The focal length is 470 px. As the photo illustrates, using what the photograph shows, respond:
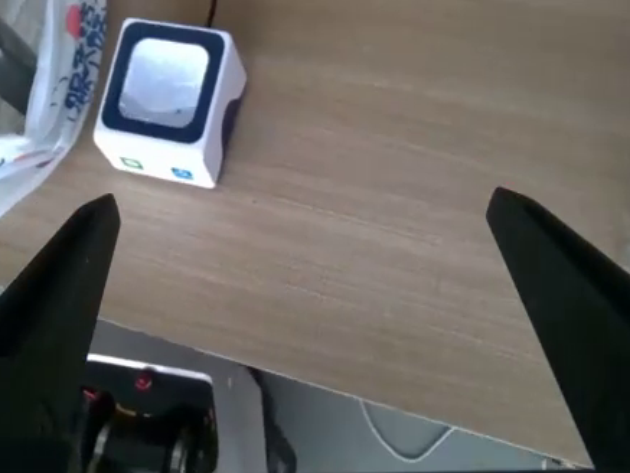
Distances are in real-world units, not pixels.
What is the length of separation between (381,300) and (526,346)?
4.47 inches

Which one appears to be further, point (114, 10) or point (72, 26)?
point (114, 10)

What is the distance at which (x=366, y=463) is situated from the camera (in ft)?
3.38

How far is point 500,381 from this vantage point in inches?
14.51

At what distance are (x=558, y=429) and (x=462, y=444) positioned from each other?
0.77 metres

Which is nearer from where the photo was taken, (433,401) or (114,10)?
(433,401)

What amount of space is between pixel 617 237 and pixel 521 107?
0.13m

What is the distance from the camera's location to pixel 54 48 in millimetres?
347

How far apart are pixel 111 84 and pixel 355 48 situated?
0.23 metres

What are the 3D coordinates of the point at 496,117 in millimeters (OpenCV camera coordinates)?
(157, -105, 428)

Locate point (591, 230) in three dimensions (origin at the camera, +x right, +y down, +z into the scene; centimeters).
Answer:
(22.0, -0.5, 40.1)

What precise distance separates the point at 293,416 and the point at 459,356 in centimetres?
76.4

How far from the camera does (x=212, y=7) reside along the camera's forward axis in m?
0.45

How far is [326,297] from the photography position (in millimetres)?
381

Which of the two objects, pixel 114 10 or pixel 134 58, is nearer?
pixel 134 58

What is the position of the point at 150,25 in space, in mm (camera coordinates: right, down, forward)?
(-134, -172, 364)

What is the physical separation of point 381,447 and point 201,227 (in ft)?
2.73

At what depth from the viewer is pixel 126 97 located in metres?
0.36

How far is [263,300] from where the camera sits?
37.9 centimetres

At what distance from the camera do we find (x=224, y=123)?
1.277 ft

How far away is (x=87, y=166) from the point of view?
1.343 feet
